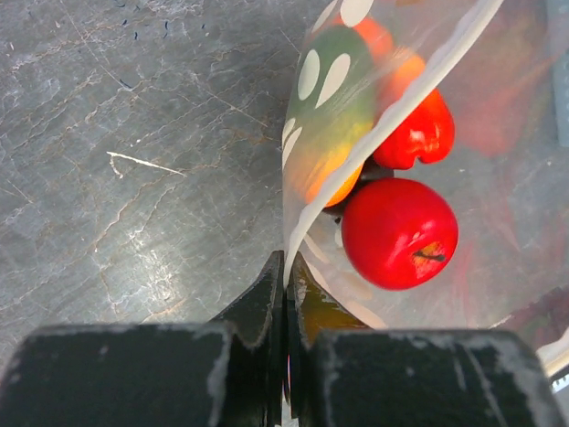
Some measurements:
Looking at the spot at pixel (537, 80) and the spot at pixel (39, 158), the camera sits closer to the spot at pixel (39, 158).
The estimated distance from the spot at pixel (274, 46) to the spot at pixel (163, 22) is 3.9 in.
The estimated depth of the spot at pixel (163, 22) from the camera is 12.3 in.
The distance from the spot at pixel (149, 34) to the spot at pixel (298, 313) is 12.3 in.
